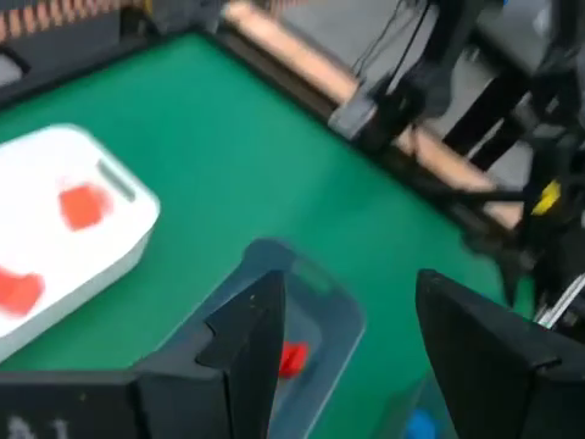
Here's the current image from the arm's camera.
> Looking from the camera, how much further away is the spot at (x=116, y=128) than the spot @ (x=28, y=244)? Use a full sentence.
From the camera, the spot at (x=116, y=128) is more distant than the spot @ (x=28, y=244) by 11.7 cm.
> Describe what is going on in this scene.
A wrist or gripper camera looks down at a green surface, with two dark gripper fingers at the bottom of the view. A white container on the left and a grey one near the middle both hold red objects, and something blue shows near the bottom edge. Dark robot-like equipment and cables stand beyond the edge of the surface, and the whole picture is blurry.
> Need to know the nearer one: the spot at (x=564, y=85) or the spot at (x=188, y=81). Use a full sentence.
For the spot at (x=564, y=85) versus the spot at (x=188, y=81), closer to the camera is the spot at (x=564, y=85).
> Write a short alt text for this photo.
Blurry view past black gripper fingers of a white container and a grey container with red objects on a green surface.
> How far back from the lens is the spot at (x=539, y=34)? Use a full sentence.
Judging by eye, the spot at (x=539, y=34) is 87.7 cm from the camera.
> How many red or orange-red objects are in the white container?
Two red objects can be seen in the white container.
